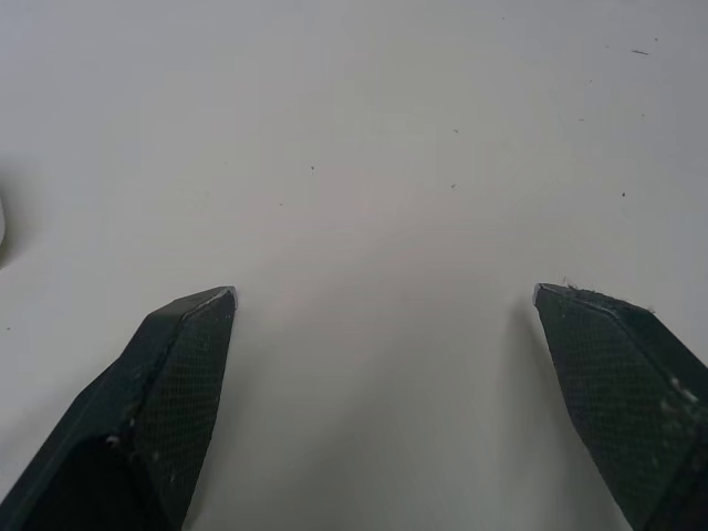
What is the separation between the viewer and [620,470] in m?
0.070

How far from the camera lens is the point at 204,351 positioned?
7.7 centimetres

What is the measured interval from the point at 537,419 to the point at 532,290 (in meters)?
0.033

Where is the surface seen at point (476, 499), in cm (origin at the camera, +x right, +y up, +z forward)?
(2.4, -4.7, 8.7)

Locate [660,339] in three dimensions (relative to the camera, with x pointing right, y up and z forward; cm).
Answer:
(4.8, -1.2, 6.8)

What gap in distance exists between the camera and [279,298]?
109 mm

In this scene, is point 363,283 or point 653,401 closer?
point 653,401

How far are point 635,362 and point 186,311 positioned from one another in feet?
0.240

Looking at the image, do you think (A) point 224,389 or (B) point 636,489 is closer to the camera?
(B) point 636,489

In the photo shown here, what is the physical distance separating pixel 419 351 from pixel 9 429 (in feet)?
0.297

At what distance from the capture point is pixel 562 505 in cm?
8.6

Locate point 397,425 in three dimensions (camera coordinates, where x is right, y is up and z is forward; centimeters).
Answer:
(0.9, -3.5, 9.5)

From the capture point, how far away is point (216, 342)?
0.082m

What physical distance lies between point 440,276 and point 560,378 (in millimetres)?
39

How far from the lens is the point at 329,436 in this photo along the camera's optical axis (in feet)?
0.300

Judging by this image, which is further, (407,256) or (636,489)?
(407,256)

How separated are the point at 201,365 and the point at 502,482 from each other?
2.54 inches

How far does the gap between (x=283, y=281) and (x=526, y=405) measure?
0.065m

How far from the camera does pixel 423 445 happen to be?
0.304 ft

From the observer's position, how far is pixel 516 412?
0.097m

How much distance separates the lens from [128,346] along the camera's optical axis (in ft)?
0.231
